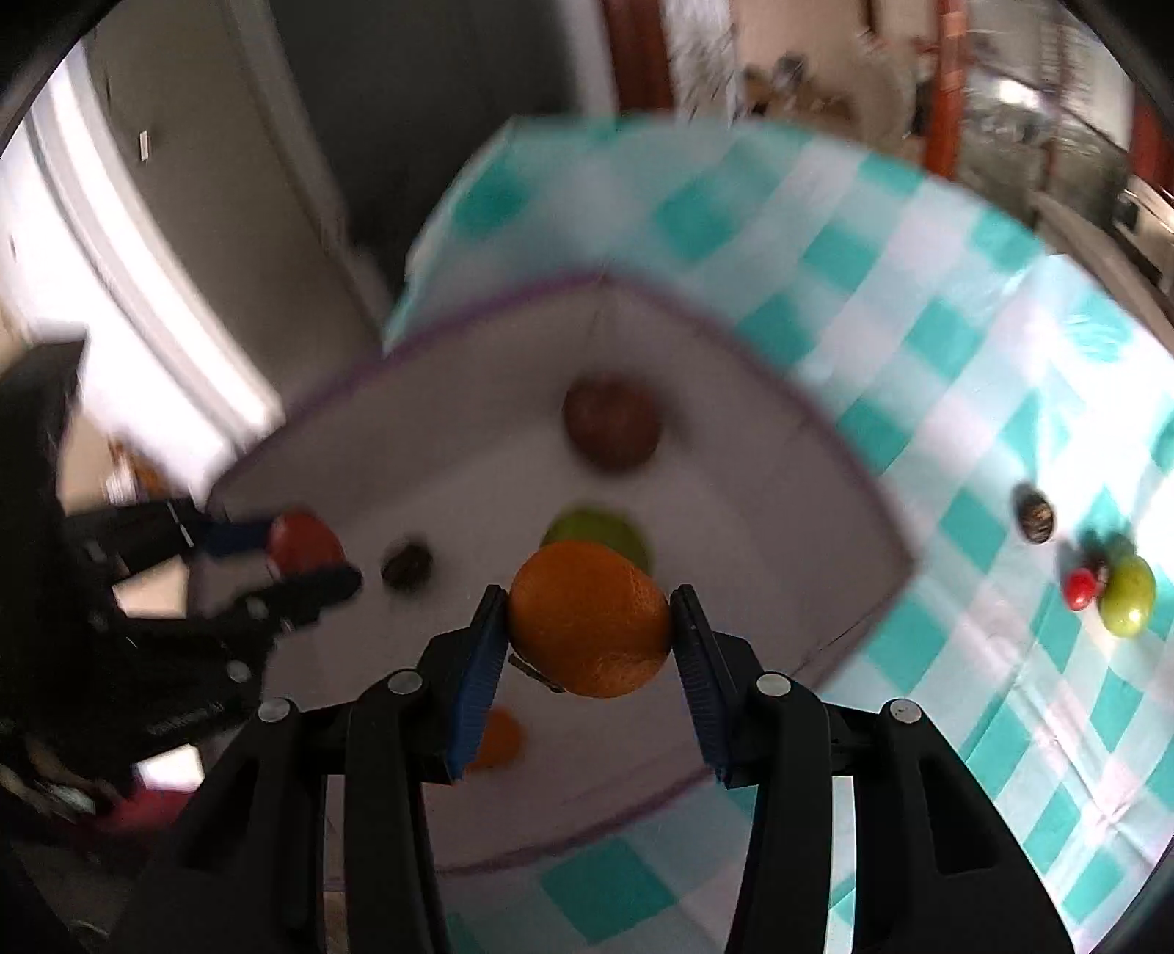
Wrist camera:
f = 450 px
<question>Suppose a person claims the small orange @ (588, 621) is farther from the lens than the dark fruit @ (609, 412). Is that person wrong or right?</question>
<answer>wrong</answer>
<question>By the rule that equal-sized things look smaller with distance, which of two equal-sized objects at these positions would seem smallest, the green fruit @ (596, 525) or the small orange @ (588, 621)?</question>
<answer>the green fruit</answer>
